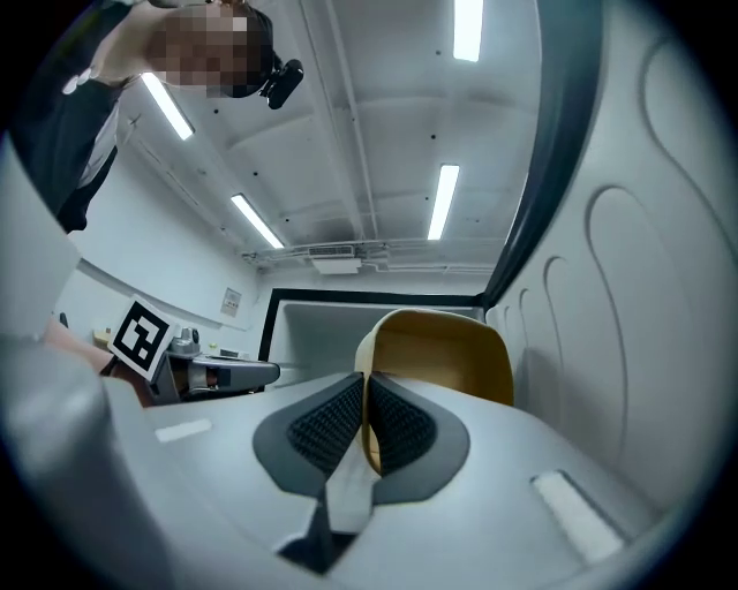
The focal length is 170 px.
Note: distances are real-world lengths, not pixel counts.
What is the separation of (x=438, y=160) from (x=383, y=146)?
82.1 cm

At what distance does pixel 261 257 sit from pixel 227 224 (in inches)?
41.25

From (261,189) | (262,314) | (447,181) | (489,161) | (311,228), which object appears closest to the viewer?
(447,181)

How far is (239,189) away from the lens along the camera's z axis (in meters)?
2.283

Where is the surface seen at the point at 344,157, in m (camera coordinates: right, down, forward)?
(-0.334, -1.704, 1.906)

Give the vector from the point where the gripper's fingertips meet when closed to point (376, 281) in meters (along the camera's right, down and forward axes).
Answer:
(0.141, -0.235, 3.646)

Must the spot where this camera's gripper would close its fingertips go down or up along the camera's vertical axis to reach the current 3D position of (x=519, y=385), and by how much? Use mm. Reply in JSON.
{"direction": "down", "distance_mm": 53}

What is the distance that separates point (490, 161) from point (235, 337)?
5.843 metres

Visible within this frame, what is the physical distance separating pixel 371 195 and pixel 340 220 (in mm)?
768

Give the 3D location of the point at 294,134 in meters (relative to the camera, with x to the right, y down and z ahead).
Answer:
(-0.953, -1.968, 1.657)

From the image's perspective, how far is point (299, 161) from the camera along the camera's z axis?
2.024 m

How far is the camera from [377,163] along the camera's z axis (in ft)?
7.128

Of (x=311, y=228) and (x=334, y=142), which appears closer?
(x=334, y=142)

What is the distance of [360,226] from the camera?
120.61 inches

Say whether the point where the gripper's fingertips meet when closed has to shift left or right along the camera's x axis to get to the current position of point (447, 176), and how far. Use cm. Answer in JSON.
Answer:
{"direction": "right", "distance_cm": 80.4}

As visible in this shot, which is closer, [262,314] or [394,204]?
[394,204]

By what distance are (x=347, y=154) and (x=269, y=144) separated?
108.5 cm

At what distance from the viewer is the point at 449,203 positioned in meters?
1.828

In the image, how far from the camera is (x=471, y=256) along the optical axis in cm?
343.0

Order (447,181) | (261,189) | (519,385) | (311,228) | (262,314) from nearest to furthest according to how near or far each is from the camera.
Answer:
(519,385) → (447,181) → (261,189) → (311,228) → (262,314)

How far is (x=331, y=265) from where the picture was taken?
3428mm

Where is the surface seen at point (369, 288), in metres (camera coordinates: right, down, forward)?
(-0.015, -0.032, 3.723)

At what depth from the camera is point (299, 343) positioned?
1.212 ft

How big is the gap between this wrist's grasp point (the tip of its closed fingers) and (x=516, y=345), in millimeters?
185

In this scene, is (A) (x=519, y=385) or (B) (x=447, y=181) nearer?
(A) (x=519, y=385)

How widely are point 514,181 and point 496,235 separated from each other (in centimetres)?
144.3

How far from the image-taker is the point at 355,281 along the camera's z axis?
3828mm
